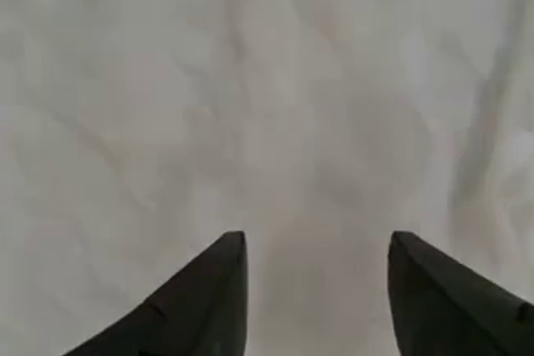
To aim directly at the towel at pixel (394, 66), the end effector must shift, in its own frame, up.
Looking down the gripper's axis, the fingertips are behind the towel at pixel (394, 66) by 5.7 centimeters.
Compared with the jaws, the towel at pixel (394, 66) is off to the right.
